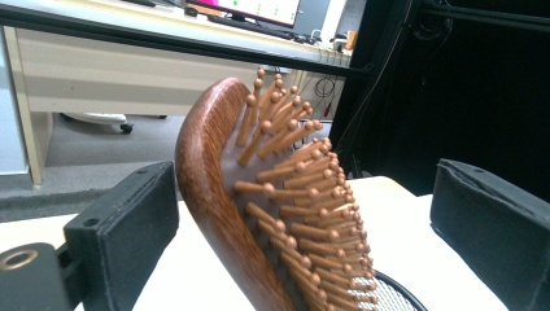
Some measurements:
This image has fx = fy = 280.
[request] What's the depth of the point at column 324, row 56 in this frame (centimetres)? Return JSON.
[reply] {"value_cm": 147.8}
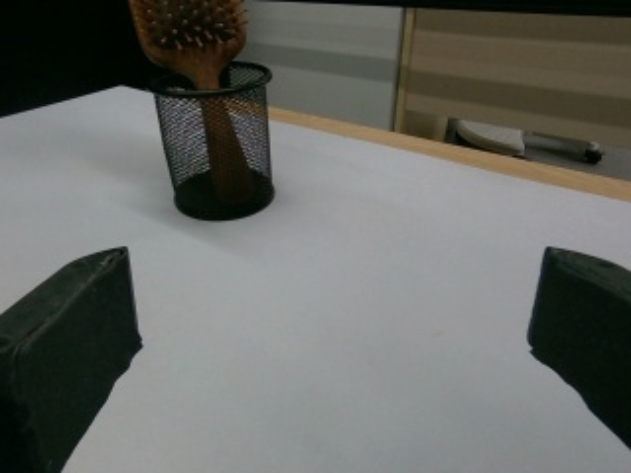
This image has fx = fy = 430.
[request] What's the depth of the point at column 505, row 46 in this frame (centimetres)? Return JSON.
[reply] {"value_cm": 126.1}
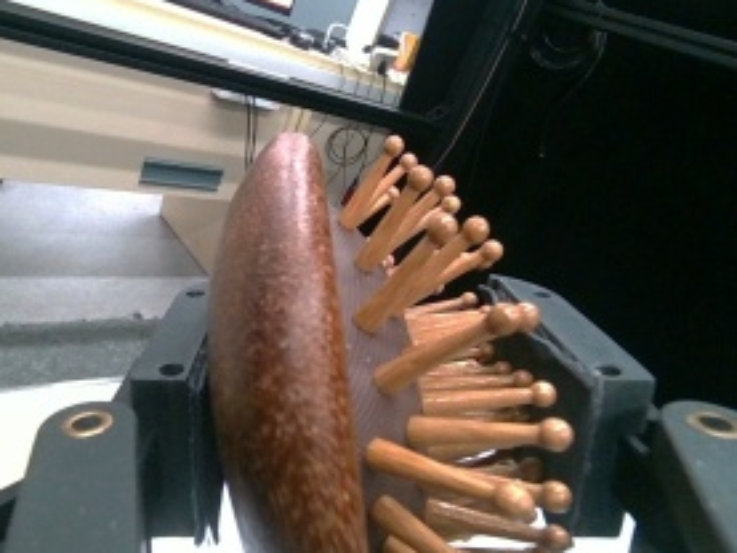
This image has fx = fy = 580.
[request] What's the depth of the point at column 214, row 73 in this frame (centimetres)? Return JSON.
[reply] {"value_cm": 94.4}
